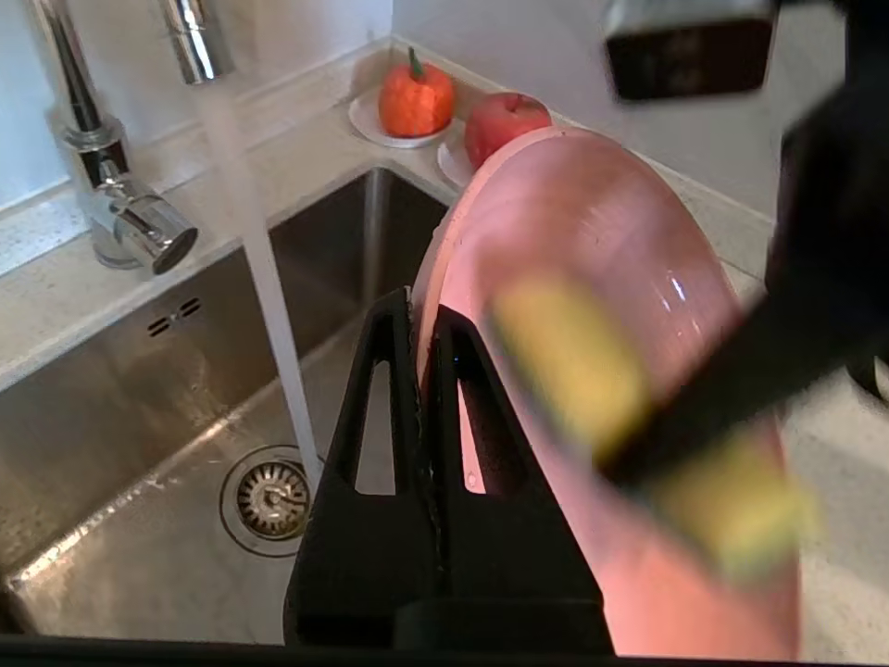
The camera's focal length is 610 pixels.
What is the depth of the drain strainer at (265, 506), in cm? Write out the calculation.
Actual size ≈ 11.4 cm
Edge pixels: (265, 447), (265, 555)
Size in pixels = 555 - 447 = 108 px
Depth = focal length × actual size / size in pixels = 610 × 11.4 / 108 = 64.4 cm
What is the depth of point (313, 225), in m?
0.593
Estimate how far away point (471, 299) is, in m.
0.164
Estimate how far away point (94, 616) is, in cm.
55.1
